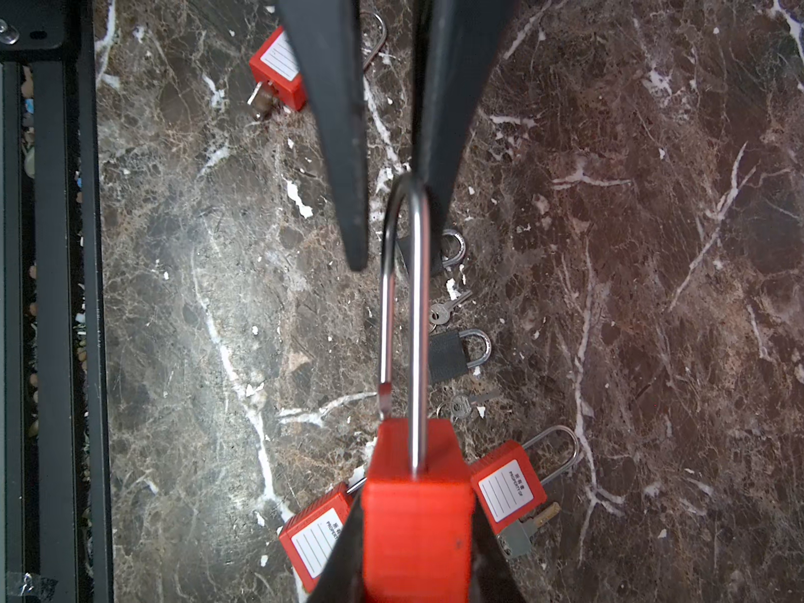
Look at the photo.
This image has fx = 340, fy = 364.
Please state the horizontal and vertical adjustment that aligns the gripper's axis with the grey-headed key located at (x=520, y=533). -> 8.0 cm right, then 15.7 cm down
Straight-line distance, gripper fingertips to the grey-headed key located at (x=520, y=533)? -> 19.8 cm
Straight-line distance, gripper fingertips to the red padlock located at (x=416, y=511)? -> 3.6 cm
